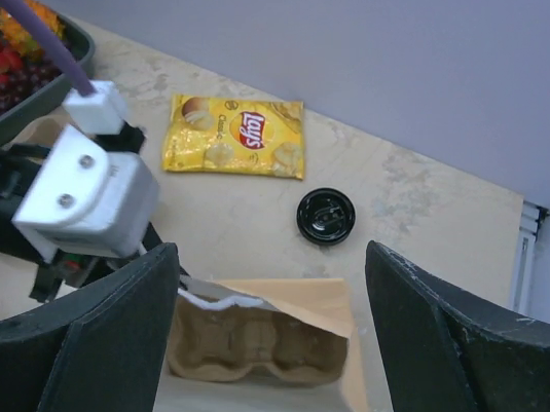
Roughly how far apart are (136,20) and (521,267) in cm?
83.7

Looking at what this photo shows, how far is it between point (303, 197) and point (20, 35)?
578mm

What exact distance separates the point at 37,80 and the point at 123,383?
0.758 meters

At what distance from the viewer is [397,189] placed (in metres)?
0.701

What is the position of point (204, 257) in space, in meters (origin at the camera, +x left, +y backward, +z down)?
(0.107, -0.614, 0.078)

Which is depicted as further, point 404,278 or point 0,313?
point 0,313

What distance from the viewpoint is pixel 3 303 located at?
55.7 centimetres

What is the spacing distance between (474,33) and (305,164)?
318 mm

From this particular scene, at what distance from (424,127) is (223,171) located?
35.3 cm

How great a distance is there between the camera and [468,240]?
0.662 meters

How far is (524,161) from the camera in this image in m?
0.661

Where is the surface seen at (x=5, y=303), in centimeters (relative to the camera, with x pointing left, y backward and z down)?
(37.5, -55.8, 13.6)

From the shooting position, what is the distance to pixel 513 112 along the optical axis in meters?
0.601

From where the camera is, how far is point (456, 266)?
63.7cm

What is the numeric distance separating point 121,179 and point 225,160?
0.512 m

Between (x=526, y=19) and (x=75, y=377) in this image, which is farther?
(x=526, y=19)

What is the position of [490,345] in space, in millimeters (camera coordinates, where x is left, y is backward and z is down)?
(-34, -64, 22)

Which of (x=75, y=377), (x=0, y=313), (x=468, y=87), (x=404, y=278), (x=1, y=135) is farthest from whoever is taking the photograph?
(x=1, y=135)

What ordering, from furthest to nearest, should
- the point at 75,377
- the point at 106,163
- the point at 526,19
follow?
the point at 526,19 → the point at 106,163 → the point at 75,377

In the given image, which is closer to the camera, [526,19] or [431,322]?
[431,322]

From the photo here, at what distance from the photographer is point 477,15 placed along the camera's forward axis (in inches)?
20.45

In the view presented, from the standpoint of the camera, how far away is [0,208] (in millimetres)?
217

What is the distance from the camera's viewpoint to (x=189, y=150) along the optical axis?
0.684 m
